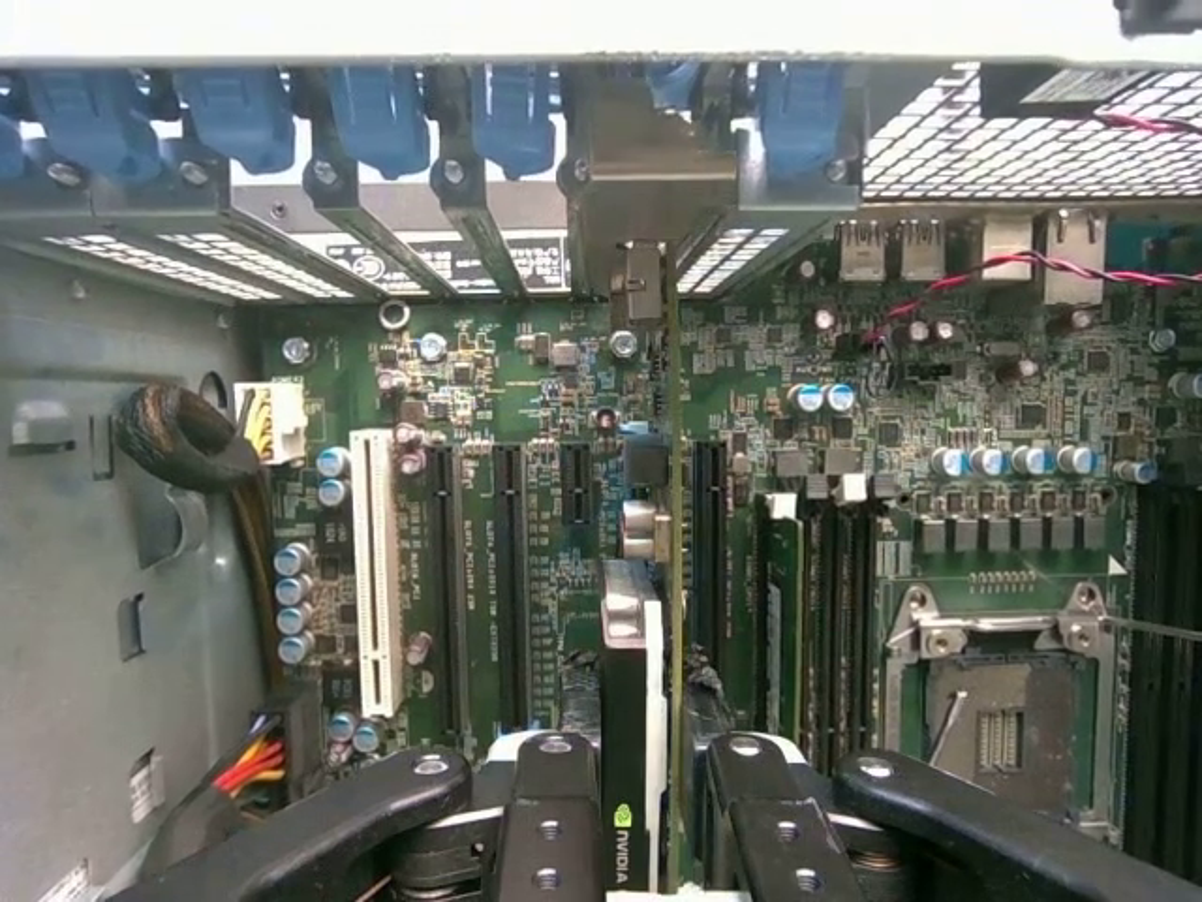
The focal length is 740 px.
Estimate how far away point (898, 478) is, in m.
0.232
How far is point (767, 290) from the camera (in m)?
0.227
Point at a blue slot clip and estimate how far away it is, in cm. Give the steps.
Position in the image: (374, 115)
Edge pixels: (337, 128), (421, 110)
Size in the image = sqrt((421 - 337)**2 + (128 - 110)**2) = 86 px
True size ~ 1.2 cm
Distance = focal length * true size / size in the image = 740 * 1.2 / 86 = 10.3 cm
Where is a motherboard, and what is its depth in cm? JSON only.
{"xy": [883, 431], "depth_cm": 23.1}
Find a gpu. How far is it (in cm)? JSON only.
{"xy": [635, 677], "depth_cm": 12.6}
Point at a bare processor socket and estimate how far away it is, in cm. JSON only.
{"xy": [996, 696], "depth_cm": 23.7}
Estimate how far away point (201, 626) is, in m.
0.200
